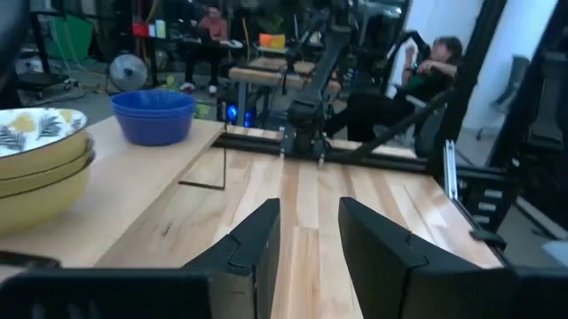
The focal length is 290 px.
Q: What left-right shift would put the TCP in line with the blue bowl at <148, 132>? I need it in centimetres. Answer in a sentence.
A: The arm's lateral step to align the jaws with the blue bowl at <148, 132> is 20.5 cm left.
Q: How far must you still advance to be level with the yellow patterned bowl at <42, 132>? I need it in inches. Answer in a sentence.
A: The along-axis distance from the fingertips to the yellow patterned bowl at <42, 132> works out to 6.2 in.
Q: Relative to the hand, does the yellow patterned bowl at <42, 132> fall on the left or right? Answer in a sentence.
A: Aligning the TCP with the yellow patterned bowl at <42, 132> requires a shift to the left.
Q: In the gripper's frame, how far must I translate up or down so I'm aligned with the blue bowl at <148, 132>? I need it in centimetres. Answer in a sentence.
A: The up/down offset of the blue bowl at <148, 132> from the tool axis, in the end effector's frame, is 4.3 cm down.
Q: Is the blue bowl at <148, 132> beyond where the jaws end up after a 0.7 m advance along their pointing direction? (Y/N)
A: N
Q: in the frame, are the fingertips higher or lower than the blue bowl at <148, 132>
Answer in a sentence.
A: In the frame, the fingertips appear lower than the blue bowl at <148, 132>.
